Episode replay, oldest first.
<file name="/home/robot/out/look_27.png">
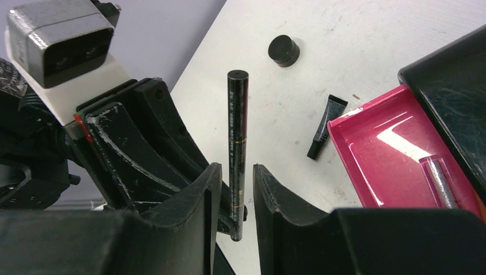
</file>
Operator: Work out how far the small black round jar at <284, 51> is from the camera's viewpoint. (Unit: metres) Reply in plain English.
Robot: The estimated depth of the small black round jar at <284, 51> from the camera is 0.410 m.
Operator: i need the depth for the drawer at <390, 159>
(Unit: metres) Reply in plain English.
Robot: From the lens, the drawer at <390, 159> is about 0.201 m away.
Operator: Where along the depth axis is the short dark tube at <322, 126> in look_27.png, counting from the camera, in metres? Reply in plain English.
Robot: The camera is separated from the short dark tube at <322, 126> in look_27.png by 0.363 m.
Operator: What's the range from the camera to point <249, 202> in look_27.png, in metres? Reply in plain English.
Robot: Point <249, 202> in look_27.png appears at a camera distance of 0.433 m.
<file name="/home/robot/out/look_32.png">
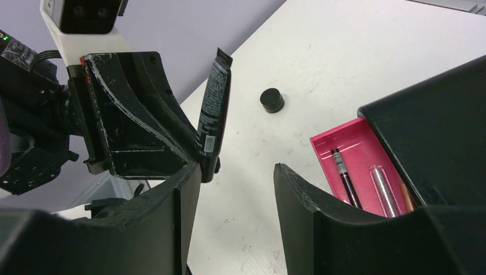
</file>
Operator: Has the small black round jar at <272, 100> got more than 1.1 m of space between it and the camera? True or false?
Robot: False.
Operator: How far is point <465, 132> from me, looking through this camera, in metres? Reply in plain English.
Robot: Along the camera's viewing axis, point <465, 132> is 0.206 m out.
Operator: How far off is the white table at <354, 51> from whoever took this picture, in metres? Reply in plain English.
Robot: Along the camera's viewing axis, the white table at <354, 51> is 0.523 m out.
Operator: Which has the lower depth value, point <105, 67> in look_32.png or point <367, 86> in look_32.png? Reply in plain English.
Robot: Between point <105, 67> in look_32.png and point <367, 86> in look_32.png, the lens is nearest to point <105, 67> in look_32.png.
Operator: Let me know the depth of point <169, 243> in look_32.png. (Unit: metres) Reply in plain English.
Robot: The distance from the camera to point <169, 243> in look_32.png is 0.083 m.
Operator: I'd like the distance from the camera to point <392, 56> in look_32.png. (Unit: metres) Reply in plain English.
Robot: Point <392, 56> in look_32.png sits 0.478 m from the camera.
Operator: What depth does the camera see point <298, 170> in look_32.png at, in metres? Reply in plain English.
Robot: By my estimate, point <298, 170> in look_32.png is 0.456 m from the camera.
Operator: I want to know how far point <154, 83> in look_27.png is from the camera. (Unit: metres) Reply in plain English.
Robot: Point <154, 83> in look_27.png has a depth from the camera of 0.179 m.
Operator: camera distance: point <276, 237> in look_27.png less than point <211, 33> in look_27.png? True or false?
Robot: True.
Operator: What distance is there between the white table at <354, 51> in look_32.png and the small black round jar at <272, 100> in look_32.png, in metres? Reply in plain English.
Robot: From the white table at <354, 51> in look_32.png to the small black round jar at <272, 100> in look_32.png it is 0.206 m.
